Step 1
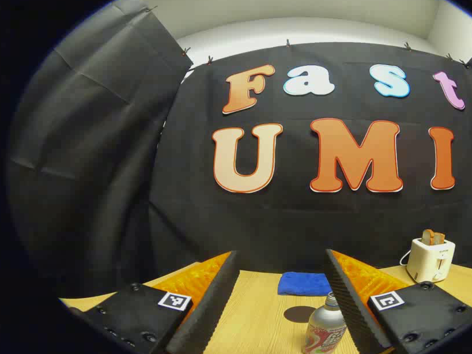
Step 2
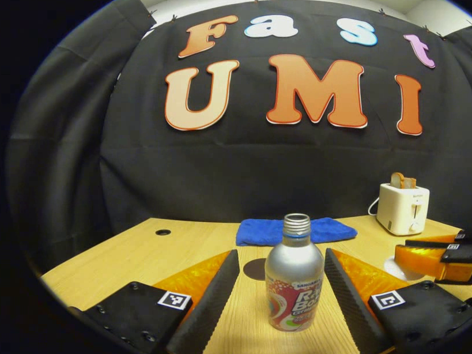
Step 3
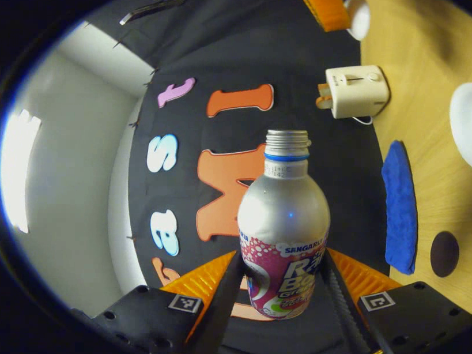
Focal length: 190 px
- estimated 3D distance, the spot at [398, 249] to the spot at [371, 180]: 10.2 in.
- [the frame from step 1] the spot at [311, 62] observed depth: 30.1 in.
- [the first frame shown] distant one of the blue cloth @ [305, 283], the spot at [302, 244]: The spot at [302, 244].
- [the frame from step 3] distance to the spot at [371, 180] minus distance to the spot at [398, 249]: 7.1 in.
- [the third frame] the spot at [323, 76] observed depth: 18.1 in.
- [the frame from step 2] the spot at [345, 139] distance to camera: 20.9 in.
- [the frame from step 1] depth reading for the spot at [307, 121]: 26.3 in.
